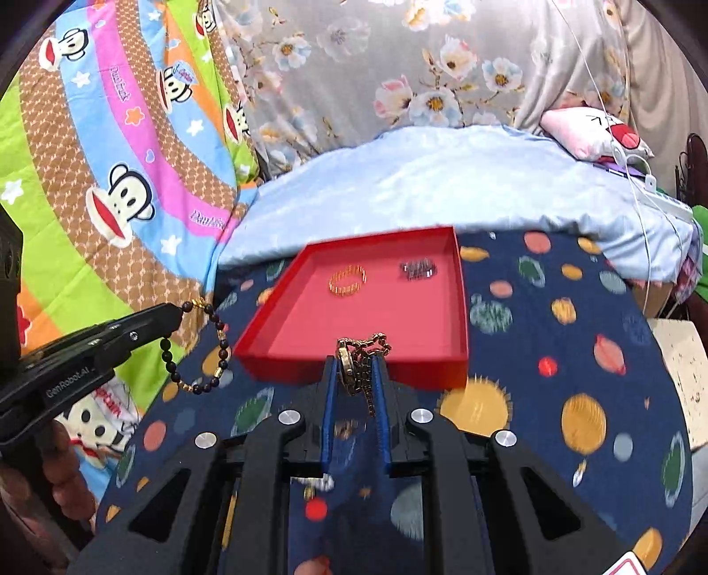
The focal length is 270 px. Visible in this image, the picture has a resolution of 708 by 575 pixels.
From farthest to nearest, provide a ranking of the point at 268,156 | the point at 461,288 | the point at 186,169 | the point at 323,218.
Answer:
the point at 268,156
the point at 186,169
the point at 323,218
the point at 461,288

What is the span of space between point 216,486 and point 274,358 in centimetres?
21.1

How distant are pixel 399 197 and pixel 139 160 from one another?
0.675 meters

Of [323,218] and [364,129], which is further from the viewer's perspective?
[364,129]

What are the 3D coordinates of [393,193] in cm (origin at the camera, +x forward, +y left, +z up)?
(57.9, -8.5, 23.4)

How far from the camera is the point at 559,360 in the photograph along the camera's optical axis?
21.3cm

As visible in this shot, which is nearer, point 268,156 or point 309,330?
point 309,330

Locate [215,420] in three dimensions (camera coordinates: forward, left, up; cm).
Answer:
(27.0, 16.5, -14.5)

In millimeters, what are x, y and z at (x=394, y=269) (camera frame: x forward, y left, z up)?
(408, -58, 42)

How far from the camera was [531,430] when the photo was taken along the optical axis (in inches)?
6.91

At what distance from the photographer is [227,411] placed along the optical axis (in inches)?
10.98

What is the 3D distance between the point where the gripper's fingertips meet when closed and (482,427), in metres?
0.145

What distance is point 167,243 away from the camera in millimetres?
543

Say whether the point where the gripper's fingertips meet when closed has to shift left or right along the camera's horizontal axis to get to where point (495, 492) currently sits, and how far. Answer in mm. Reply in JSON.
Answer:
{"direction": "right", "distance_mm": 36}

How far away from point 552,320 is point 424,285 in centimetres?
17.6

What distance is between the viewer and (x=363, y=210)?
537mm

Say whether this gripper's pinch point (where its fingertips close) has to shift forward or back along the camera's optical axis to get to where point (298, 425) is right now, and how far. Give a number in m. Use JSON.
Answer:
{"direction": "back", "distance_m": 0.056}

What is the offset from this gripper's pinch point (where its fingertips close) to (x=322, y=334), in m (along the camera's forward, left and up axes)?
(0.212, 0.042, -0.010)

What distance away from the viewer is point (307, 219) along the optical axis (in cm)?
57.3

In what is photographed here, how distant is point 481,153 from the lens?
73.8cm

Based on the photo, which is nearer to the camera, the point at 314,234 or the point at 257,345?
the point at 257,345

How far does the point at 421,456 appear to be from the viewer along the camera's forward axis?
0.067m

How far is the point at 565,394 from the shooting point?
18.5 centimetres

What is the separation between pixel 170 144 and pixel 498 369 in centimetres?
97.4

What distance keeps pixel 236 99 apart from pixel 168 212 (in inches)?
25.61

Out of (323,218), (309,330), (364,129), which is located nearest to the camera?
(309,330)
